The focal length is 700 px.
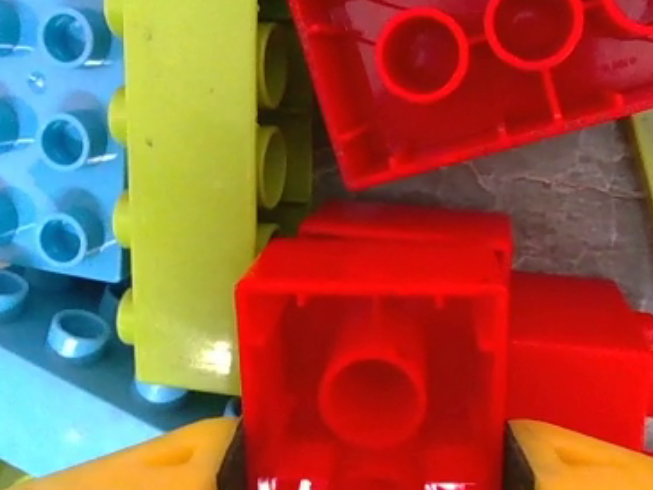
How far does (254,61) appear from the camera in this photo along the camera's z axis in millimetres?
93

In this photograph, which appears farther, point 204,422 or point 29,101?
point 29,101

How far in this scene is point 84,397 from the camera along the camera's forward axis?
0.372 feet

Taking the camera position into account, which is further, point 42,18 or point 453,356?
point 42,18

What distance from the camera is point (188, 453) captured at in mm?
83

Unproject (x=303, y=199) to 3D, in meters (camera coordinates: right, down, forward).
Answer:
(-0.004, -0.008, 0.123)

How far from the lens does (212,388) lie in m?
0.107

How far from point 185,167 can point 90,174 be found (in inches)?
1.00

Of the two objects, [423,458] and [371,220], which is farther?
[371,220]

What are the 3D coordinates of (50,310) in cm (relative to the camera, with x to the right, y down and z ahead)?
(-4.7, 1.1, 12.5)

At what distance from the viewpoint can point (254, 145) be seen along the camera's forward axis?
0.095m

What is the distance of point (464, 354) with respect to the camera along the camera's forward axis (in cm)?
8.3

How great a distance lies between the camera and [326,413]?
3.25 inches

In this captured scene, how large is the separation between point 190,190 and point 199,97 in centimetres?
1.3

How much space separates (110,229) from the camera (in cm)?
11.7

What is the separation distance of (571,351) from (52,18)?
8.9cm

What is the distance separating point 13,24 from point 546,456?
0.327 feet

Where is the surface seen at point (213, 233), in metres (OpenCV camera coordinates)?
(-0.016, -0.002, 0.100)

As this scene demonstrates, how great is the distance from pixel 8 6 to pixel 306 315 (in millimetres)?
71

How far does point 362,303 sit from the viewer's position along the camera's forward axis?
0.084m
